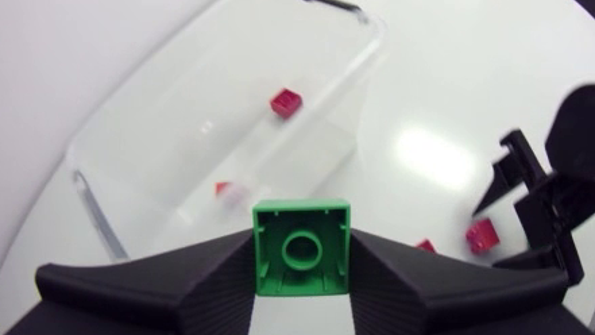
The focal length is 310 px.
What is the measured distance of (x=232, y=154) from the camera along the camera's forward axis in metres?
0.412

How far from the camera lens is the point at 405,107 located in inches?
15.46

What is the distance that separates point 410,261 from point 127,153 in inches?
12.35

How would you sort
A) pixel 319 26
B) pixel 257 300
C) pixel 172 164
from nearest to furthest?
pixel 319 26
pixel 257 300
pixel 172 164

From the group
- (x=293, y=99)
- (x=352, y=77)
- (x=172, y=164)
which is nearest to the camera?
(x=352, y=77)

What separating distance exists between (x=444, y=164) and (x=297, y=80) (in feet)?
0.798

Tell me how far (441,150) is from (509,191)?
121mm

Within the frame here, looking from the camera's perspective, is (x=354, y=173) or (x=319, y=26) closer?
(x=319, y=26)

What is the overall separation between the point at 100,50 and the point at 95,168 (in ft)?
1.159

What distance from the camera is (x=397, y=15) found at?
1.575 ft

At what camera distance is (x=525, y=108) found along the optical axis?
35.2cm

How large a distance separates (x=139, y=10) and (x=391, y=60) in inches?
19.26

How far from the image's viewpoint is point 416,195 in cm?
33.7

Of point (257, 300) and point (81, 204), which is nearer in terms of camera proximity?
point (257, 300)

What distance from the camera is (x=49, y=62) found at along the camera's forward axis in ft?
1.275

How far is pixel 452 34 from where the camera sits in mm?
439

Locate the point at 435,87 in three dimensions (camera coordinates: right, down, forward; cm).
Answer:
(19.8, -11.4, 39.9)

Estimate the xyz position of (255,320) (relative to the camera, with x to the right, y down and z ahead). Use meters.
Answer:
(-0.047, 0.172, 0.310)

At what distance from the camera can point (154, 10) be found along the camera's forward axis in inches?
20.55

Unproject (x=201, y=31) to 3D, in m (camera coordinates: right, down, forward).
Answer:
(-0.102, -0.143, 0.290)

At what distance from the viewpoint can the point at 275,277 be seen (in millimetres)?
106

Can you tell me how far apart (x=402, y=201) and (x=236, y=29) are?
27.5cm

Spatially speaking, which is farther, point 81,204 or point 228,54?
point 81,204
